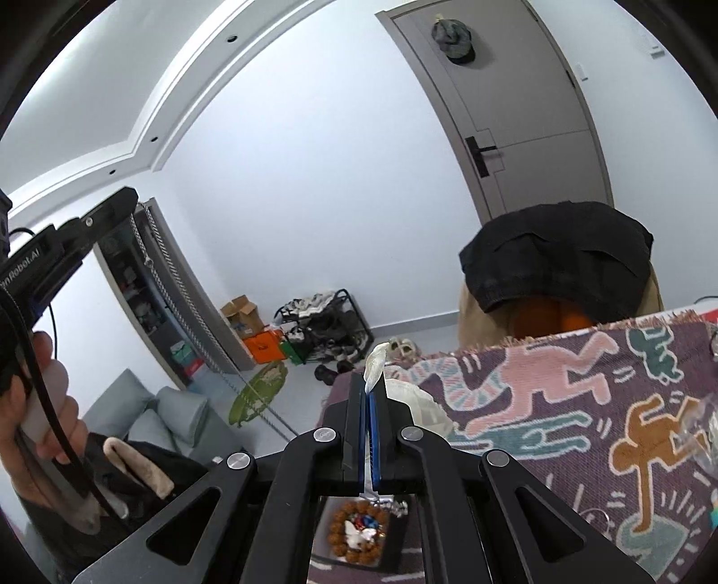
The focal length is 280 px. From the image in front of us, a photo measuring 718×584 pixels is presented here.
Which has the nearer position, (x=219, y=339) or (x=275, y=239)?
(x=275, y=239)

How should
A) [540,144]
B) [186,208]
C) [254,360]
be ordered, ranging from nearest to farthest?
[540,144] < [186,208] < [254,360]

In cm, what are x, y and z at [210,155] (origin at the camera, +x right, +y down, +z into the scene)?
(-122.6, -123.2, 172.3)

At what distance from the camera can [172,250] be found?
6.998 feet

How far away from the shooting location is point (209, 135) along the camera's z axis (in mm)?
1624

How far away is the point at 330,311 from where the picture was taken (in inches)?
75.14

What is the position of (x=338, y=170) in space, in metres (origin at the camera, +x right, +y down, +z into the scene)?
(-0.155, -0.849, 1.542)

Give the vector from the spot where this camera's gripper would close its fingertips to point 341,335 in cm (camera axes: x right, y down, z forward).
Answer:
(-15.5, 15.1, 182.6)

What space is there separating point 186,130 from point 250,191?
1.026 meters

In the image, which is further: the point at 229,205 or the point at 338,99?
the point at 229,205

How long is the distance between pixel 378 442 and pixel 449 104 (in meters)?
1.595

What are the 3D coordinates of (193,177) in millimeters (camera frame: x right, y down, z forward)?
(-1480, -1151, 1880)

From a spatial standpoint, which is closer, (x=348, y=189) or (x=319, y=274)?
(x=348, y=189)

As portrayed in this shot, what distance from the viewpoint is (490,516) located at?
0.166 ft

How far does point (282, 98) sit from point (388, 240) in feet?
3.937

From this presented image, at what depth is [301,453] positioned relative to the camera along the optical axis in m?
0.070

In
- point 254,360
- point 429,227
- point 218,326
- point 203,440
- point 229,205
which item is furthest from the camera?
point 254,360

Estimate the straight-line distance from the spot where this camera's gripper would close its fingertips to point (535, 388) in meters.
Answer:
0.359

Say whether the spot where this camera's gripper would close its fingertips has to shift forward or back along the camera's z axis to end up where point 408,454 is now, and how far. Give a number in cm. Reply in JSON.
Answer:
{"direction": "back", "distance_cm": 5.5}

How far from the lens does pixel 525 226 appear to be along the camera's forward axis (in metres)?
0.529

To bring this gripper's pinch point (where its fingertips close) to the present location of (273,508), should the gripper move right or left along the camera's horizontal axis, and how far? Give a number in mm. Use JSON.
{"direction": "left", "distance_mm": 21}

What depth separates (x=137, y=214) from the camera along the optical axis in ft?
5.977

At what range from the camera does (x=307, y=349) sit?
88.97 inches

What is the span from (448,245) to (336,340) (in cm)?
103.8

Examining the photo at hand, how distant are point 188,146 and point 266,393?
226.3 cm

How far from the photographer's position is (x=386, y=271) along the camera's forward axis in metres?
1.824

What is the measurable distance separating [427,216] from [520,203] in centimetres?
56.0
